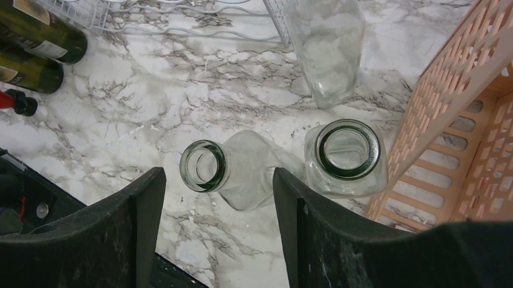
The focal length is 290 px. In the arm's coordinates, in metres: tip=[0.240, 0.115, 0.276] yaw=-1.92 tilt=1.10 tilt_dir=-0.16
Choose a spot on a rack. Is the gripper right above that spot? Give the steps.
Rack: at (202, 5)
Going straight down, the gripper lands at: (226, 173)
Offset right in the image ≈ -0.140 m
Offset up in the image ≈ 0.301 m
Image right, in the arm's axes = (cos(yaw), sin(yaw)) = (cos(-1.92), sin(-1.92)) = (-0.342, -0.940)
Image up, in the arm's axes = (-sin(yaw), cos(yaw)) = (0.940, -0.342)
Move = offset right × image right + offset up × image up = -0.140 × (-0.342, -0.940) + 0.301 × (0.940, -0.342) = (0.331, 0.029) m
Goal = tip + move = (0.240, 0.115) + (0.331, 0.029) = (0.571, 0.144) m
Length of the move = √(0.331² + 0.029²) = 0.332 m
Lined up (within 0.02 m)? 0.332 ≥ 0.02, so no
